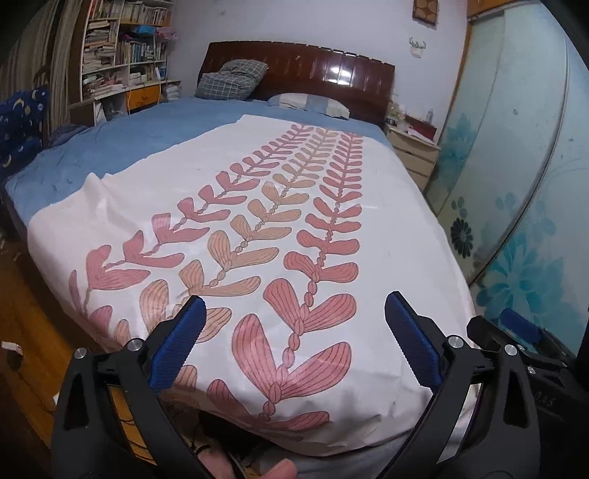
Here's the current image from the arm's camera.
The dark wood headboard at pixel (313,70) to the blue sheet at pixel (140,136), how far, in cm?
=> Approximately 159.4 centimeters.
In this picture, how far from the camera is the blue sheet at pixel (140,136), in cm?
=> Approximately 72.7 centimeters.
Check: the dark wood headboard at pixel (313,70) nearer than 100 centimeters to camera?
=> No.
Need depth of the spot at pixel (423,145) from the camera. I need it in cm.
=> Approximately 155.2 centimeters.
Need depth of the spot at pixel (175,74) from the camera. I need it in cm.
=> Approximately 185.4 centimeters.
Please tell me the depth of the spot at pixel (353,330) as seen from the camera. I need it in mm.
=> Approximately 206 millimeters.
